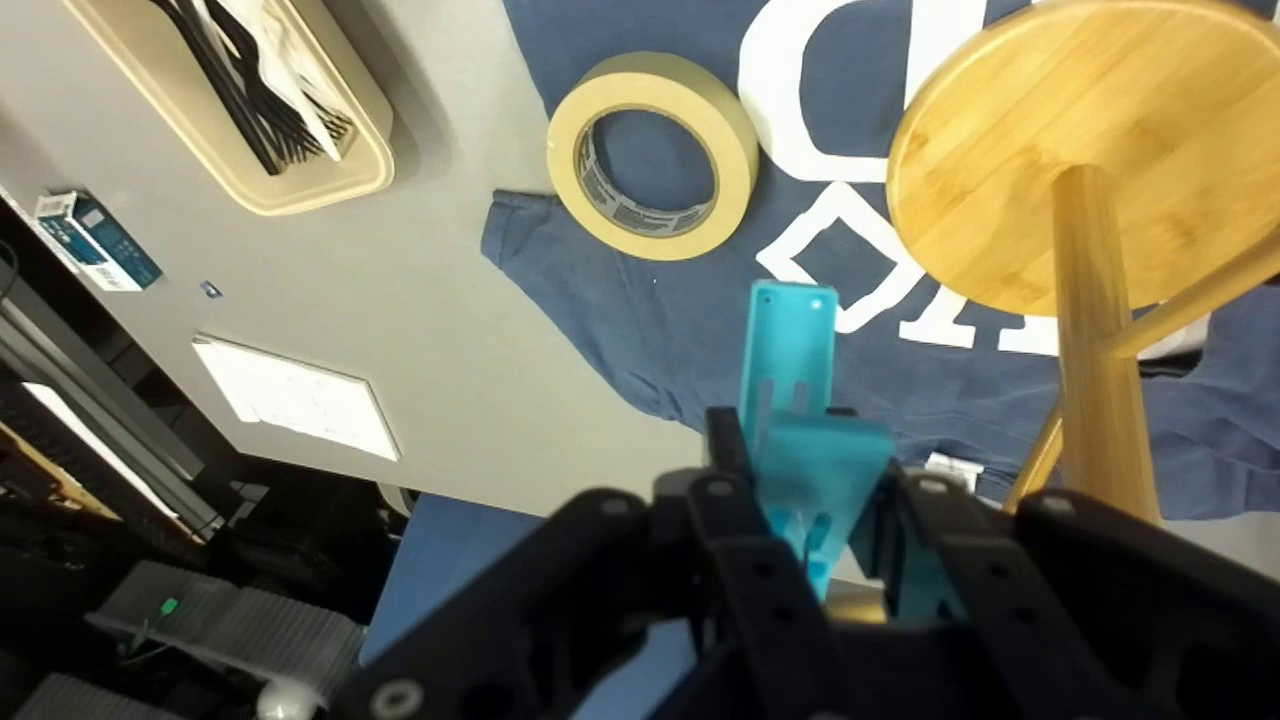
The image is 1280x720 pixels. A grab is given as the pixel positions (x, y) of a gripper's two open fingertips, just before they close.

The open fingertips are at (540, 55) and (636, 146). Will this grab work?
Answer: Yes

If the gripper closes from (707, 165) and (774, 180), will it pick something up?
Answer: Yes

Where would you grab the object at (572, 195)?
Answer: [[693, 181], [756, 225]]

